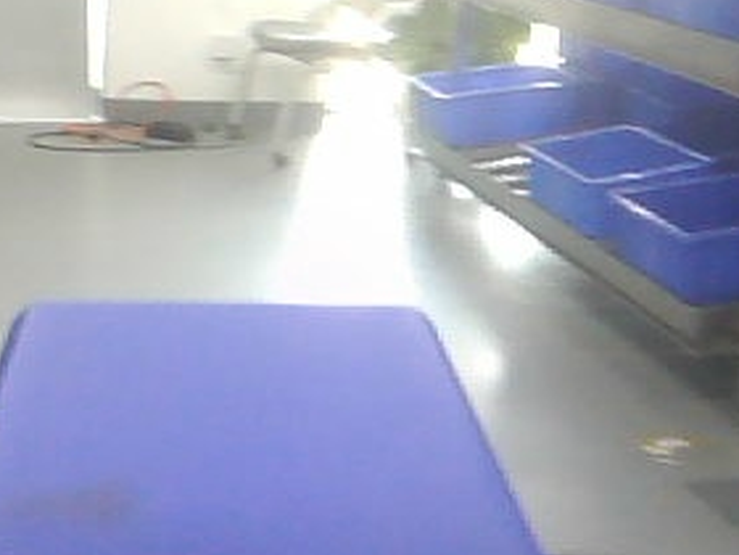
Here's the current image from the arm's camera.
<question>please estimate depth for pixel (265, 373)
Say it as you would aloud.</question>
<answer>eleven centimetres</answer>
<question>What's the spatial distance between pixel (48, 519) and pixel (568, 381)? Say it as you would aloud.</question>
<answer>two hundred seventy-five centimetres</answer>
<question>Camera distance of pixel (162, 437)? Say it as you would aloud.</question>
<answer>ten centimetres</answer>
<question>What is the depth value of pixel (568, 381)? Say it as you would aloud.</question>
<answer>two hundred eighty centimetres</answer>
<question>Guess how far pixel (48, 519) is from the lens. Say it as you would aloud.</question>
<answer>nine centimetres</answer>
